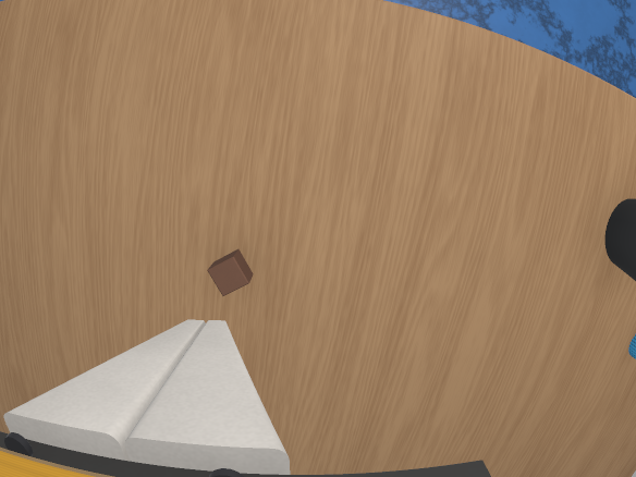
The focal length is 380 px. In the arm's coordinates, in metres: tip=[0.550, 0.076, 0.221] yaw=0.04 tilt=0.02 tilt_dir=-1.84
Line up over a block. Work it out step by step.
Block: at (230, 272)
Going straight down, the gripper lands at: (263, 230)
Error right in the picture ≈ -0.019 m
Error up in the picture ≈ -0.021 m
Picture right, in the arm's axes = (cos(yaw), sin(yaw)) = (cos(0.04), sin(0.04)) = (0.999, 0.040)
Picture up, in the arm's axes = (-sin(yaw), cos(yaw)) = (-0.040, 0.999)
Move = error right * picture right + error up * picture up = -0.019 * (0.999, 0.040) + (-0.021) * (-0.040, 0.999) = (-0.018, -0.022) m
Goal = tip + move = (0.550, 0.076) + (-0.018, -0.022) = (0.532, 0.054) m
Length of the move = sqrt((-0.018)^2 + (-0.022)^2) = 0.028 m
Lined up before the move (within 0.02 m)? 0.028 >= 0.02, so no
